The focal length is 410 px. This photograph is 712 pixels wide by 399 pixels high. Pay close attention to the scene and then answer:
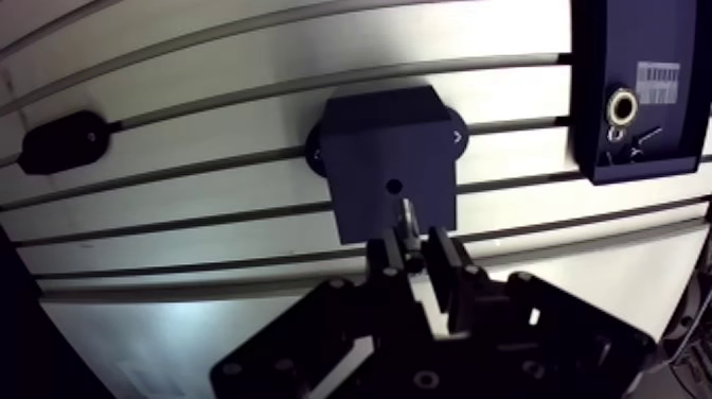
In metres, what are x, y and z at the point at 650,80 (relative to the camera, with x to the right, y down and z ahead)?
(0.249, -0.099, 0.246)

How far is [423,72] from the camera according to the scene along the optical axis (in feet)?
0.886

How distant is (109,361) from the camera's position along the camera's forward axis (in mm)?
449

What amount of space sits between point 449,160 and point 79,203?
1.085 feet

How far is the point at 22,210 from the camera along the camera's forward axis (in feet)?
1.121

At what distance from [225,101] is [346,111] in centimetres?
10.0

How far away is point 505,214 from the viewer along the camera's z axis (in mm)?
324

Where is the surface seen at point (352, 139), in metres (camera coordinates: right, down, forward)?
(0.006, -0.035, 0.219)

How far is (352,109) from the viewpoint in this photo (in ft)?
0.826

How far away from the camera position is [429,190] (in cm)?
23.4

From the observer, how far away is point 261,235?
0.344m

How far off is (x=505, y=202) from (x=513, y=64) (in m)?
0.114

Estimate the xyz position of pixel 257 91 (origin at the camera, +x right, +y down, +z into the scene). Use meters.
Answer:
(-0.060, -0.081, 0.284)

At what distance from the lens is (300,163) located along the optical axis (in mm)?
306

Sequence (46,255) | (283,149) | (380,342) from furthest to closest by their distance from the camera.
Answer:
(46,255) > (283,149) > (380,342)

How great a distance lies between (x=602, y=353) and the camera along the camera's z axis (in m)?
0.094

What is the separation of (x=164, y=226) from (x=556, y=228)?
35.9 centimetres

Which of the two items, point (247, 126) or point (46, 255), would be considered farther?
point (46, 255)

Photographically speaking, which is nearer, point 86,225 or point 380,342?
point 380,342

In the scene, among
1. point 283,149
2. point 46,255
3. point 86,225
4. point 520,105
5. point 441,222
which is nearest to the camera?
point 441,222

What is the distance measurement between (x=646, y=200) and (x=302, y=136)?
327 mm
